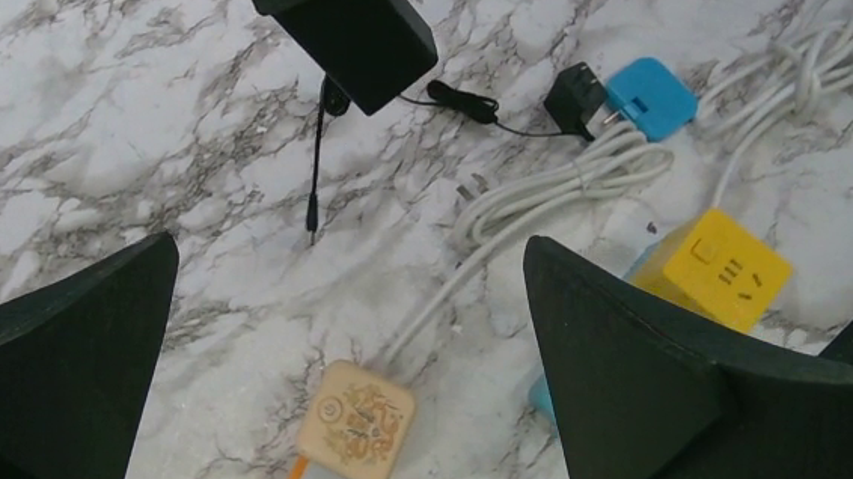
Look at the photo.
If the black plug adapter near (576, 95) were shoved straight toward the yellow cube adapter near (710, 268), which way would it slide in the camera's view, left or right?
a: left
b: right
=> b: right
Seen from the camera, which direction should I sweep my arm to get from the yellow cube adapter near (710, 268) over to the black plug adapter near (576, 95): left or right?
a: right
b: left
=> b: left
